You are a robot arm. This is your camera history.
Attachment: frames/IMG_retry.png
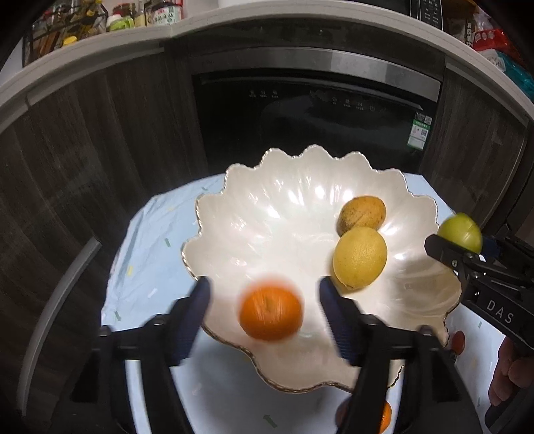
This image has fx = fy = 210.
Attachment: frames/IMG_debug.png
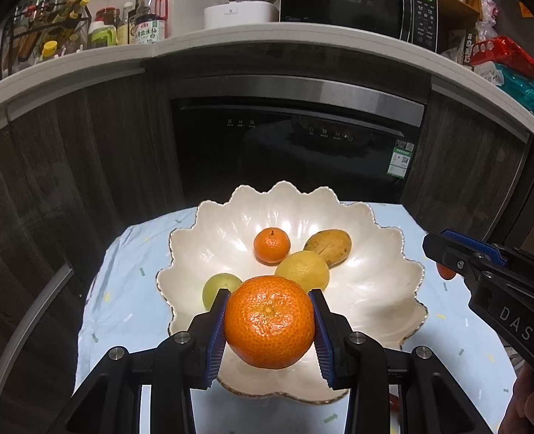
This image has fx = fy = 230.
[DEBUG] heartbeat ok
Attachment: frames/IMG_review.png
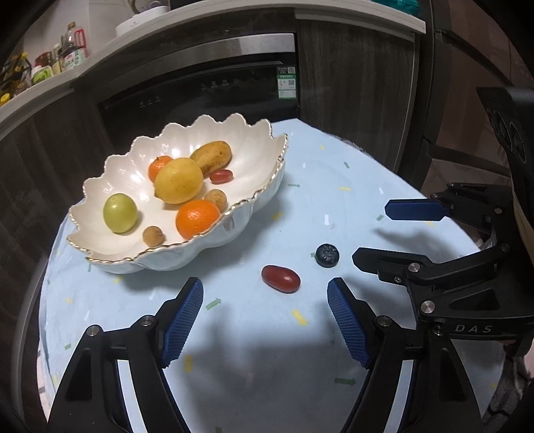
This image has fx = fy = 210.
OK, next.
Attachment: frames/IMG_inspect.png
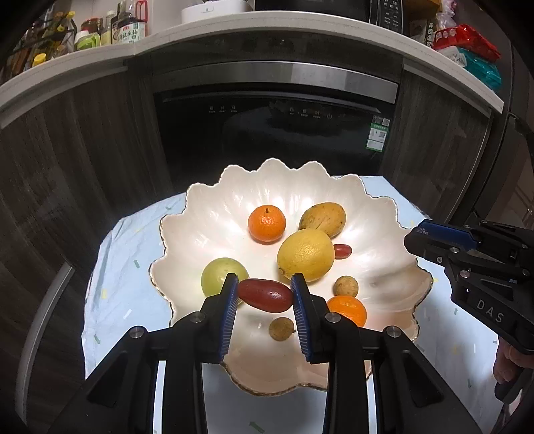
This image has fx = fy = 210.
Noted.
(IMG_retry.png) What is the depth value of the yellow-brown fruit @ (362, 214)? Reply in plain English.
Looks like 22.2 centimeters.
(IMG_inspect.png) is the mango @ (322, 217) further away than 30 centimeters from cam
no
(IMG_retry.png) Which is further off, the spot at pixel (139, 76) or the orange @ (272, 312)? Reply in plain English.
The spot at pixel (139, 76).
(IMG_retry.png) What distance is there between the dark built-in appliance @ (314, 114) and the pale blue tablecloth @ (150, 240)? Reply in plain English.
The distance is about 40.8 centimeters.
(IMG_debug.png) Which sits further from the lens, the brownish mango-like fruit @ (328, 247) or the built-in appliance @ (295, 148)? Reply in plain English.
The built-in appliance is deeper.
